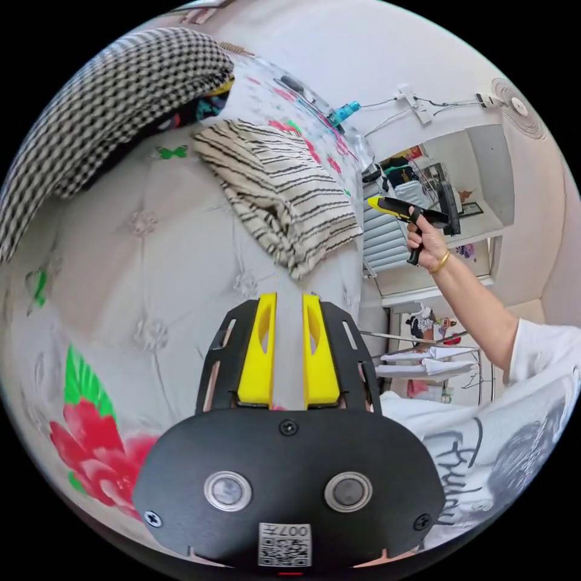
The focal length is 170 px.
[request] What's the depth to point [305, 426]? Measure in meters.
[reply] About 0.046 meters.
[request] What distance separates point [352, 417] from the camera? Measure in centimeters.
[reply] About 4.8 centimeters.
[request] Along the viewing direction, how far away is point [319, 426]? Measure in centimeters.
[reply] About 4.6 centimeters.
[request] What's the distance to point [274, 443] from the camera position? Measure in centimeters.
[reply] About 4.1 centimeters.
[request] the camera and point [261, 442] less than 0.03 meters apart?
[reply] No.
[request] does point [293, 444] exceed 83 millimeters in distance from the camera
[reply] No.
